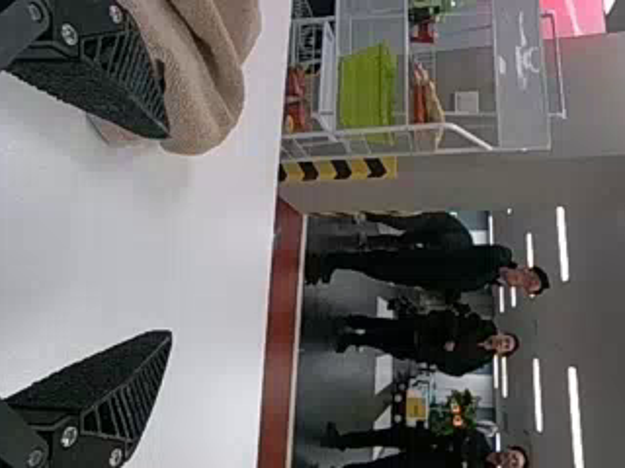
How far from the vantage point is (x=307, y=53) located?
2.493 metres

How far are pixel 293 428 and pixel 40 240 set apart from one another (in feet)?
9.984

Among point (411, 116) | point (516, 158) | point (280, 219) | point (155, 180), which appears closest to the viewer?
point (155, 180)

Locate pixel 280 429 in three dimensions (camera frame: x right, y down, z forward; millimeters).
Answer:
(-206, 1274, 2762)

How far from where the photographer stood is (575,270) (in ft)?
17.572

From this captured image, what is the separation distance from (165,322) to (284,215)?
99.95 inches

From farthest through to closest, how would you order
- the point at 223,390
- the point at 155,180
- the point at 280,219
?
the point at 280,219
the point at 223,390
the point at 155,180

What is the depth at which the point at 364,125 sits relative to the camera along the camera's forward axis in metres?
1.574

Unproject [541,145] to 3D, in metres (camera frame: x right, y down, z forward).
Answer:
(0.901, -0.349, 1.609)

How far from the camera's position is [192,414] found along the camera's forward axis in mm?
430

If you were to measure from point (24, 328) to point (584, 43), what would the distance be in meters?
2.603

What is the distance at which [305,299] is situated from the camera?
3.305m

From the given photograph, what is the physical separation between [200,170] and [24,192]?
197 millimetres

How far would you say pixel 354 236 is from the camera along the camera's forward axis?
5030 millimetres

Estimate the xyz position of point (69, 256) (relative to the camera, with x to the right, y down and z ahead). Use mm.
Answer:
(-164, 15, 294)

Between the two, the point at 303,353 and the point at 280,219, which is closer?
the point at 280,219

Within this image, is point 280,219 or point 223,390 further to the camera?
point 280,219

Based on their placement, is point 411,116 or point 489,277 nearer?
point 411,116

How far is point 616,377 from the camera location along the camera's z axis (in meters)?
4.024

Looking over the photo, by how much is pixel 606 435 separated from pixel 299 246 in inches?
151.38

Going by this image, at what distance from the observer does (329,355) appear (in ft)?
12.835

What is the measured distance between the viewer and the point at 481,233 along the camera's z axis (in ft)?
31.734

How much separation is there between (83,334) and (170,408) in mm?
133
